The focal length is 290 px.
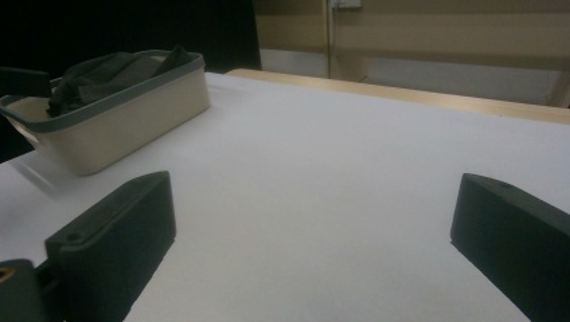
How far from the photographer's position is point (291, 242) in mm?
265

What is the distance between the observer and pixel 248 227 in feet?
0.937

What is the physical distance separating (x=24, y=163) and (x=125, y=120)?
190mm

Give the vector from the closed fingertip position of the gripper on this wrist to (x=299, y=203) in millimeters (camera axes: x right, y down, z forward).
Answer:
(6, 38, 194)

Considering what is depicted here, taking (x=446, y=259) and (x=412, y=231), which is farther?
(x=412, y=231)

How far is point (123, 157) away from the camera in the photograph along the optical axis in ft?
1.374

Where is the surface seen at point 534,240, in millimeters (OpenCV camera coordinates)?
(58, 19, 67)

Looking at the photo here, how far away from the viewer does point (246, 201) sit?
1.038ft

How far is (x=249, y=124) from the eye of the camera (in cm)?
46.5

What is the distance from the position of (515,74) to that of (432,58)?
848 millimetres

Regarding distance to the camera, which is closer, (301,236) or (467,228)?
(467,228)

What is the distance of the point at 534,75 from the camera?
1895mm

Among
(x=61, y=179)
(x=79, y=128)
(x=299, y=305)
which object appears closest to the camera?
(x=299, y=305)

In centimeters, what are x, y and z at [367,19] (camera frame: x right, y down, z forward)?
(45.4, -77.3, 158.7)

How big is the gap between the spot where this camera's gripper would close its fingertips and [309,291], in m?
0.146

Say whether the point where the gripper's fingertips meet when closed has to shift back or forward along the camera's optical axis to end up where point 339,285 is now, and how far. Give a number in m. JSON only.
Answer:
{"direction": "forward", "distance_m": 0.112}

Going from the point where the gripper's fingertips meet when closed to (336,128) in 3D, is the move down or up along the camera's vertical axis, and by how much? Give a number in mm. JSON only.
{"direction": "up", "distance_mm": 54}

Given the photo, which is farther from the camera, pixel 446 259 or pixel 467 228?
pixel 446 259

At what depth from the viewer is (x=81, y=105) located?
425mm

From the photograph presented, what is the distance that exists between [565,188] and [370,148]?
191mm

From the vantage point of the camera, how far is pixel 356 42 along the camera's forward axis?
66.80 inches

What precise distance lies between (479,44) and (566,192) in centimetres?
146.1

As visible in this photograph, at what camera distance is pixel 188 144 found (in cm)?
43.5

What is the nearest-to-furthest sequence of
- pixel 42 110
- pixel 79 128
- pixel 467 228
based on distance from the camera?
pixel 467 228 → pixel 79 128 → pixel 42 110

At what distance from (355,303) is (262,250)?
0.090 metres

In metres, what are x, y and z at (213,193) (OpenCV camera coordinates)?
(-0.082, 0.038, 0.334)

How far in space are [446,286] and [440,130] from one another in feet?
0.774
